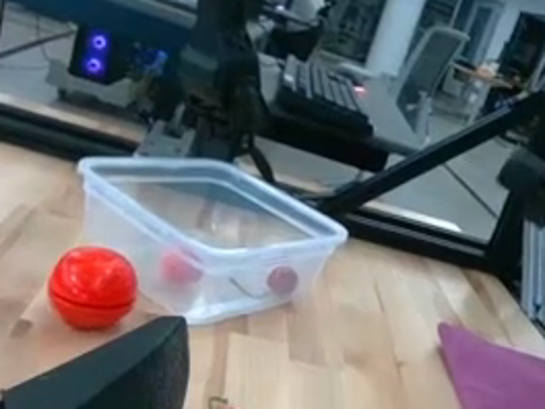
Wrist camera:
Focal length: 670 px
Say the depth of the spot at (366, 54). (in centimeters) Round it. 466cm or so.
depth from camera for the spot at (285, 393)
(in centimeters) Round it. Roughly 45cm.
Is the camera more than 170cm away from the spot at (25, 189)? No.
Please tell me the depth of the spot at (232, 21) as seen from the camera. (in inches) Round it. 27in, roughly.
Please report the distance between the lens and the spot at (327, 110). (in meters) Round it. 1.03m from the camera.
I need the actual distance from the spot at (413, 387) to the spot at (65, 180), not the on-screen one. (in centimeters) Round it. Approximately 42cm.
